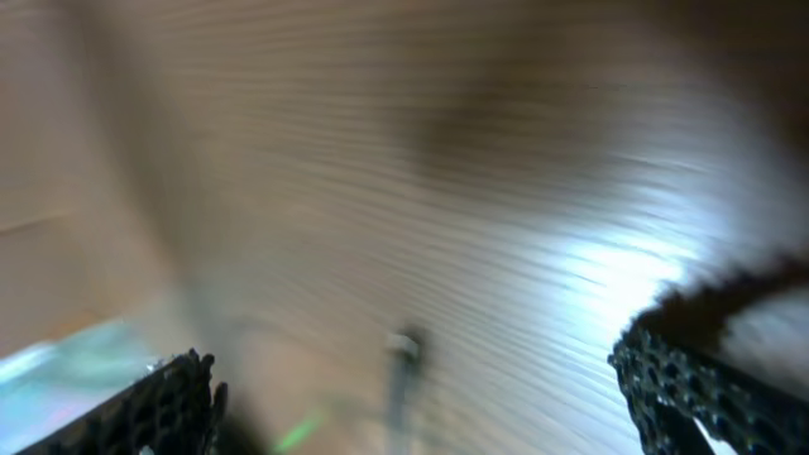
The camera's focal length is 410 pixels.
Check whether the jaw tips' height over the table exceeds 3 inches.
no

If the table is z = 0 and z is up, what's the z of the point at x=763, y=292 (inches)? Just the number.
0.0

